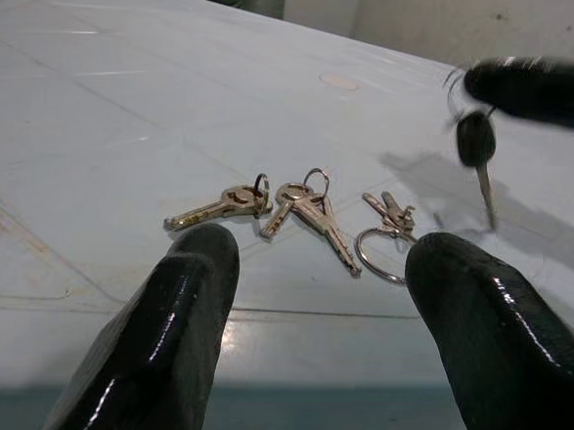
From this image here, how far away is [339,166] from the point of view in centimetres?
27.9

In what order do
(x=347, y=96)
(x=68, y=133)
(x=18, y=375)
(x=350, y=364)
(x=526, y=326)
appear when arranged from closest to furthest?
(x=526, y=326)
(x=18, y=375)
(x=350, y=364)
(x=68, y=133)
(x=347, y=96)

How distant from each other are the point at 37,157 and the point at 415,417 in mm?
213

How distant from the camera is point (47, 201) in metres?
0.177

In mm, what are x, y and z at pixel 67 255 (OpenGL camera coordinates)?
(-85, -16, -155)

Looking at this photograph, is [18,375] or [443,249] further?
[18,375]

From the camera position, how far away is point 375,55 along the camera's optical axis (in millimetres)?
749

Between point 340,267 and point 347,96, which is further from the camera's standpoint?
point 347,96

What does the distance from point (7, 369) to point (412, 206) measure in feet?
0.690

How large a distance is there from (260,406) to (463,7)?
3.760 feet

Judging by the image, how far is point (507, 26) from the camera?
87.1cm

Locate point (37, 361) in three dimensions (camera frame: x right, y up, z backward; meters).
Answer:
(-0.074, -0.043, -0.118)

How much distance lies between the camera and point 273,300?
0.161 meters

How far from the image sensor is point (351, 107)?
410mm

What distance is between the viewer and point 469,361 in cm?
7.5

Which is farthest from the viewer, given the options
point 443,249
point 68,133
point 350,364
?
point 68,133

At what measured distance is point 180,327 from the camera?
6.4cm

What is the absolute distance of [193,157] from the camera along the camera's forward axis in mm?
240

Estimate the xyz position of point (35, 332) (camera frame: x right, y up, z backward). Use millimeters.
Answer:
(-79, -37, -125)

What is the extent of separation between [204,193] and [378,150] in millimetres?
170

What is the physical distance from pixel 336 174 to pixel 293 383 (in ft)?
0.529

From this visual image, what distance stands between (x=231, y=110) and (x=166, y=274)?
264 millimetres
